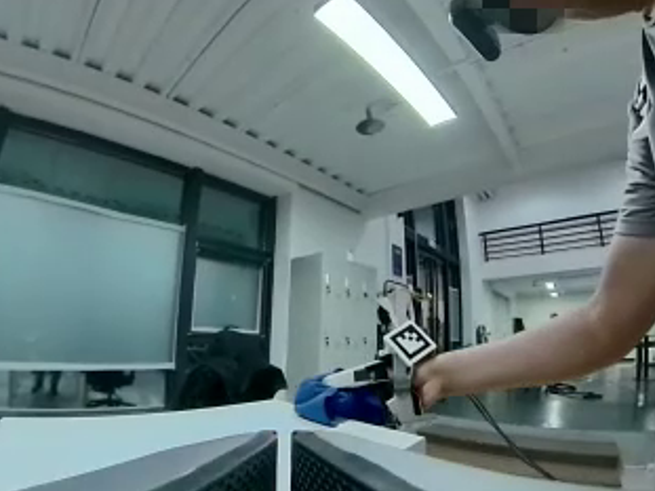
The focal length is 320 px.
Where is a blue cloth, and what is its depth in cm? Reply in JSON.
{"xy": [319, 403], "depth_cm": 46.4}
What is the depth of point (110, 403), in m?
2.326
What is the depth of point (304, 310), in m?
2.947
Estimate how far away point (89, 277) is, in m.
2.278
